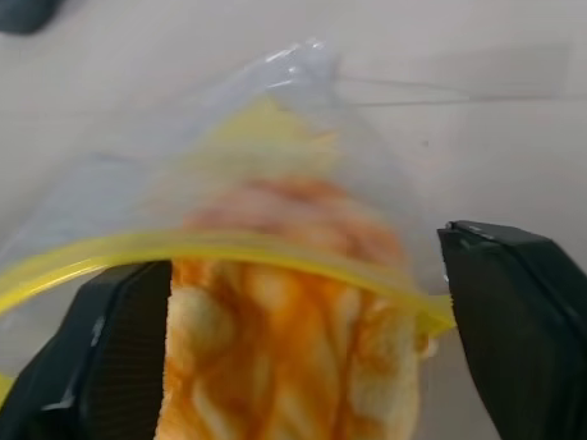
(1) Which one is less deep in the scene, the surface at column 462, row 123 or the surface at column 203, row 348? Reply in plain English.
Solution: The surface at column 203, row 348, it seems.
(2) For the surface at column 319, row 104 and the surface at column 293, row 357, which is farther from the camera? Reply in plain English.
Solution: I'd go with the surface at column 319, row 104.
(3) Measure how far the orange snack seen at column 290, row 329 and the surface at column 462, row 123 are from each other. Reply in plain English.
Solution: Around 11.6 centimetres, point to point.
